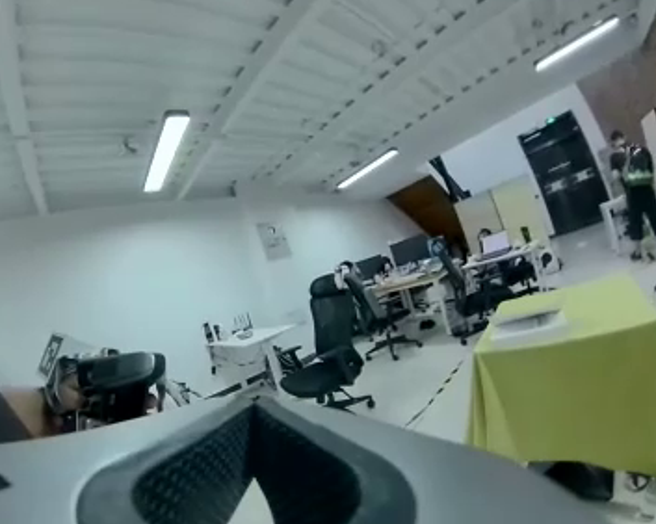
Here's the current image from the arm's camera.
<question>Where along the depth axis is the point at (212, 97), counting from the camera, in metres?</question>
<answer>2.13 m</answer>
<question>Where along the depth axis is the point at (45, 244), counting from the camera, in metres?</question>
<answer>2.10 m</answer>
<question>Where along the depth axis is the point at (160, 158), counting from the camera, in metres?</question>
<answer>2.00 m</answer>
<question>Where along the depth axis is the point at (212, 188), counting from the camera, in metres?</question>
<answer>3.79 m</answer>
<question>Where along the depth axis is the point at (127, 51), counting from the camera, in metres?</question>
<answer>1.28 m</answer>
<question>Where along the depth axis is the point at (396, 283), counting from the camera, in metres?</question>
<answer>3.80 m</answer>
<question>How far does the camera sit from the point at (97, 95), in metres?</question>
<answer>1.46 m</answer>
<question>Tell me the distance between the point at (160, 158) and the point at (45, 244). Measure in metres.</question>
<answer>1.83 m</answer>
